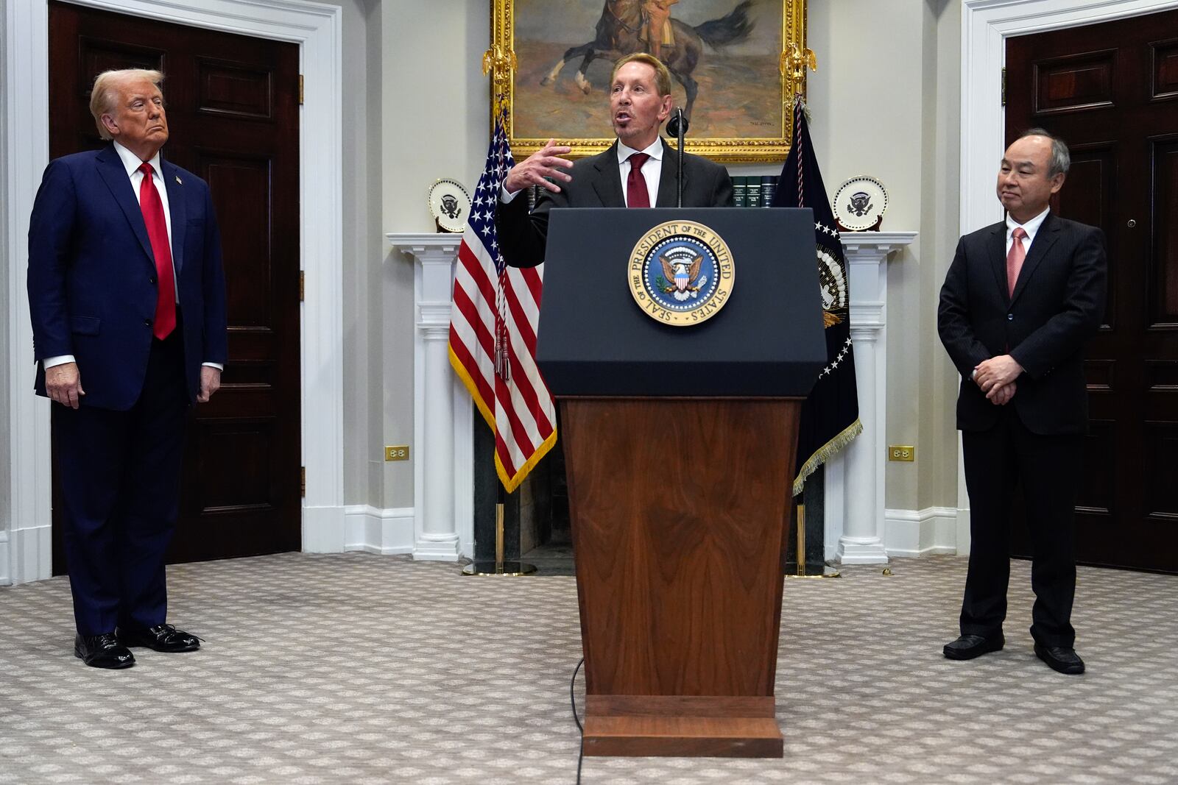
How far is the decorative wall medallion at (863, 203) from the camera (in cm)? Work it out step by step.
Opposite edges: (831, 203), (887, 203)
Real size ≈ 28.2 cm
Size in the image = 887 - 831 = 56 px
Focal length ≈ 1180 px
Distance from the camera = focal length * real size / size in the image = 1180 * 28.2 / 56 = 594.2 cm
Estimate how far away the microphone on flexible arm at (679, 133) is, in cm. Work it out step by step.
Opposite edges: (683, 112), (676, 207)
Real size ≈ 22.5 cm
Size in the image = sqrt((683 - 676)^2 + (207 - 112)^2) = 95 px
Distance from the camera = focal length * real size / size in the image = 1180 * 22.5 / 95 = 279.5 cm
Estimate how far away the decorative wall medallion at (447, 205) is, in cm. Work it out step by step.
Opposite edges: (449, 178), (449, 232)
Real size ≈ 27.9 cm
Size in the image = 232 - 178 = 54 px
Distance from the camera = focal length * real size / size in the image = 1180 * 27.9 / 54 = 609.7 cm
